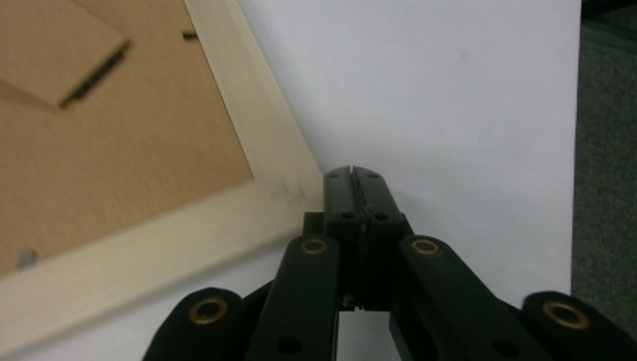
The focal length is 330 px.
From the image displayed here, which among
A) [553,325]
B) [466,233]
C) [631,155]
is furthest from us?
[631,155]

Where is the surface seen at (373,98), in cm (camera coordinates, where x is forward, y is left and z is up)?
(15.8, -2.7, 3.9)

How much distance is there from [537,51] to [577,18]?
4.0 cm

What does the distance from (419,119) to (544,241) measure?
7.4 centimetres

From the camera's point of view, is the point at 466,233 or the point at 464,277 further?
the point at 466,233

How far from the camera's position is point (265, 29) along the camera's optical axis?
172 mm

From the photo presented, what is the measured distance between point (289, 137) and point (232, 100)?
3.2cm

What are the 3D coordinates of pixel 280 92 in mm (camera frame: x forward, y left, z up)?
(153, 18, 41)

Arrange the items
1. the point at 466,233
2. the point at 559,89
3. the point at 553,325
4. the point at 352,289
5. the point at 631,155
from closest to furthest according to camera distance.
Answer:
the point at 553,325
the point at 352,289
the point at 466,233
the point at 559,89
the point at 631,155

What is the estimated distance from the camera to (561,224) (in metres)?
0.138

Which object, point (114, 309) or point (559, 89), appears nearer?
point (114, 309)

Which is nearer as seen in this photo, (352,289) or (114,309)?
(352,289)

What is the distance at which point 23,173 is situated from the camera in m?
0.126

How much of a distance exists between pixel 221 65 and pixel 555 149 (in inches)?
6.36

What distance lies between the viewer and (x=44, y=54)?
138 mm

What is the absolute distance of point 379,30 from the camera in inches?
6.89

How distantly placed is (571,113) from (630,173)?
925 millimetres

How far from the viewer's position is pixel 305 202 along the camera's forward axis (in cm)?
12.3

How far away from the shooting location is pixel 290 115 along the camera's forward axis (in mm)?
149

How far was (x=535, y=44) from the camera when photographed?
0.177 meters

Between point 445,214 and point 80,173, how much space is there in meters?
0.149

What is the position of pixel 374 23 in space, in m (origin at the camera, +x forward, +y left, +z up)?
(0.177, -0.031, 0.085)

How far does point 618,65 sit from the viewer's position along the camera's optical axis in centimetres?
94.7
